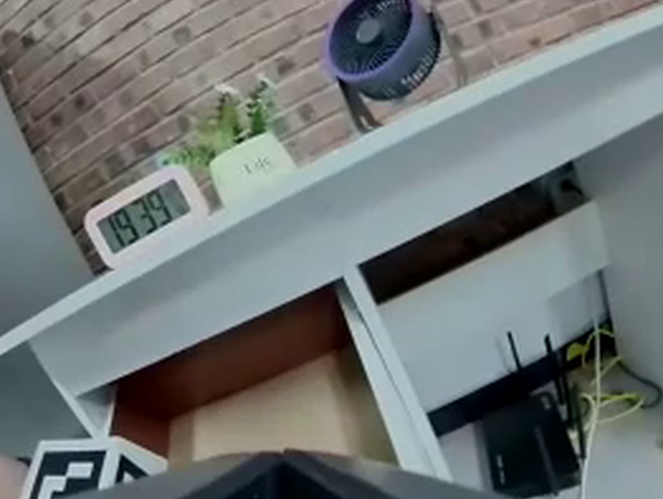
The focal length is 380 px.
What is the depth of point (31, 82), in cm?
79.6
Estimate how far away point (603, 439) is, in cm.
60.1
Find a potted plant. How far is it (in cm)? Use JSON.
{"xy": [234, 145], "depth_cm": 56.2}
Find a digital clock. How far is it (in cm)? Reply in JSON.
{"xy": [160, 203], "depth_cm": 42.1}
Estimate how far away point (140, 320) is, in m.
0.327
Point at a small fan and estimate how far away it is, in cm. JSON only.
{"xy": [385, 41], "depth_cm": 45.1}
